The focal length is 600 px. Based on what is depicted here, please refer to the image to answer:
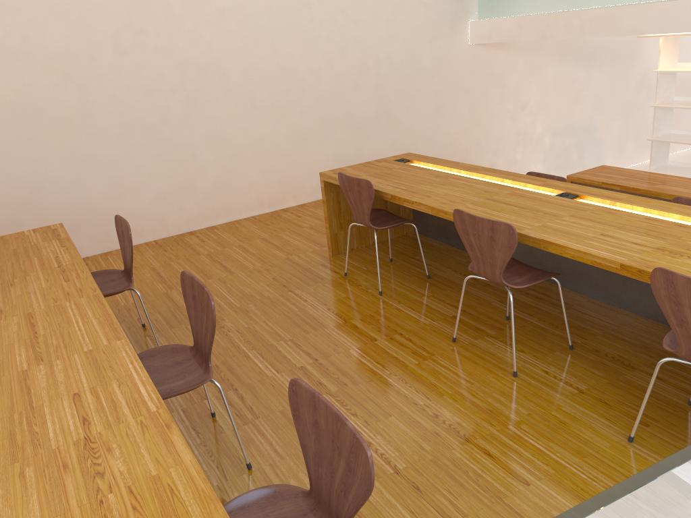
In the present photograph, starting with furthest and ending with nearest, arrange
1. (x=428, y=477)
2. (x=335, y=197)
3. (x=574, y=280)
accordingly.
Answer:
(x=335, y=197)
(x=574, y=280)
(x=428, y=477)

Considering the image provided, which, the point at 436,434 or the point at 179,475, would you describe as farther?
the point at 436,434

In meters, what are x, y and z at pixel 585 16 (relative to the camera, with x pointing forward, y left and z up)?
(4.97, -1.99, 2.01)

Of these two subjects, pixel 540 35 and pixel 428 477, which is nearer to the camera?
pixel 428 477

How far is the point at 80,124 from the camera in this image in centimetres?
454

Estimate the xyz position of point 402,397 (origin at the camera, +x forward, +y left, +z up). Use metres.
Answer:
(2.56, -0.24, -0.59)

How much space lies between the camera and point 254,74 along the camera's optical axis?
5119 mm

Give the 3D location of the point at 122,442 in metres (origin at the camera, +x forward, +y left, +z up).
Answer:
(1.46, 0.54, -0.45)

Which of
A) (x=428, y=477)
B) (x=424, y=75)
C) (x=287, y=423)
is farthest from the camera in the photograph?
(x=424, y=75)

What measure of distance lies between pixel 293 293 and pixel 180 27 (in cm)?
247

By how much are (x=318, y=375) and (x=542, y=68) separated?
17.7 ft

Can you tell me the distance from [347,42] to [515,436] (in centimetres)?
422

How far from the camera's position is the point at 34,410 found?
1.63 meters

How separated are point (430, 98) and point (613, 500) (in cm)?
559

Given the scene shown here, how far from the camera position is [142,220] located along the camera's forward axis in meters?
4.96

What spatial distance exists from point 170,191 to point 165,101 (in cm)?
73

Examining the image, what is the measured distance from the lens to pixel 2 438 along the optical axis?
59.9 inches

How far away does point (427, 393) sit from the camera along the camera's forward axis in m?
2.57

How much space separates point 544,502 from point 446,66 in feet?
16.5

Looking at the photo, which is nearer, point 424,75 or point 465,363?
point 465,363

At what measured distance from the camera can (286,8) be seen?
5113 millimetres

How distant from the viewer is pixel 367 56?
5629 millimetres

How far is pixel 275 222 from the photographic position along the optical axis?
5.17 metres
